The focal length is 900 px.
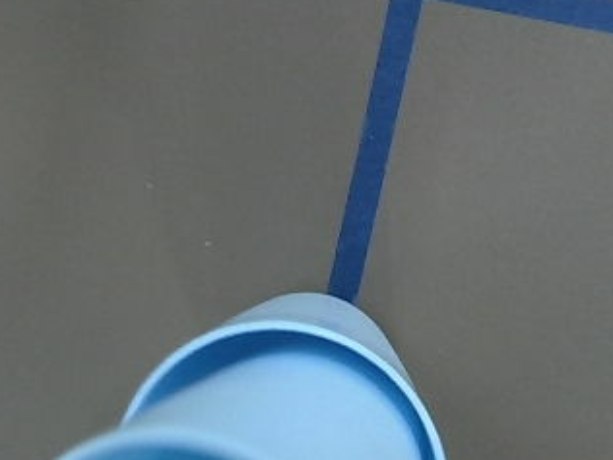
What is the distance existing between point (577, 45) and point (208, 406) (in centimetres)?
15.9

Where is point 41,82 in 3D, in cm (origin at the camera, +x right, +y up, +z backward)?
(-8.7, 4.8, -29.2)

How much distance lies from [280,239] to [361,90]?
0.178 feet

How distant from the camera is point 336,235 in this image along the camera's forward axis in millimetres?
286

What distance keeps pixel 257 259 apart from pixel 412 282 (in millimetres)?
50

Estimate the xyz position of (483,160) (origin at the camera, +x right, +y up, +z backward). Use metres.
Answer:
(0.055, 0.022, -0.277)

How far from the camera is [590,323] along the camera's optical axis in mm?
279

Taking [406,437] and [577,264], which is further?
[577,264]

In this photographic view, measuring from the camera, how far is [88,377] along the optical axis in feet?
0.99

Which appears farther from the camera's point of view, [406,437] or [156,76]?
[156,76]

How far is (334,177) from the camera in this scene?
28.4 cm

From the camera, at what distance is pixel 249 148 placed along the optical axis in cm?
28.6

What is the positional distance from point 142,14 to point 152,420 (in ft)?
0.47

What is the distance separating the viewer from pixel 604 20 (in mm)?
267

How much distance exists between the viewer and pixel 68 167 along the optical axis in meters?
0.29

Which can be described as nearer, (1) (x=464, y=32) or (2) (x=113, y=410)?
(1) (x=464, y=32)

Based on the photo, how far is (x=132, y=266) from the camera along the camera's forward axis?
0.30 metres

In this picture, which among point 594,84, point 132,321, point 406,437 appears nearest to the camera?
point 406,437

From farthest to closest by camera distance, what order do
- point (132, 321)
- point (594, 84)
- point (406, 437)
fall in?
point (132, 321) > point (594, 84) > point (406, 437)

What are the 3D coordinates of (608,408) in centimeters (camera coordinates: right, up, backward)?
(9.4, -5.5, -28.1)

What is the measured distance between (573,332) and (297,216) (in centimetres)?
9.3

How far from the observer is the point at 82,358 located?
302 mm

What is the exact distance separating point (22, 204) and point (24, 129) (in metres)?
0.03
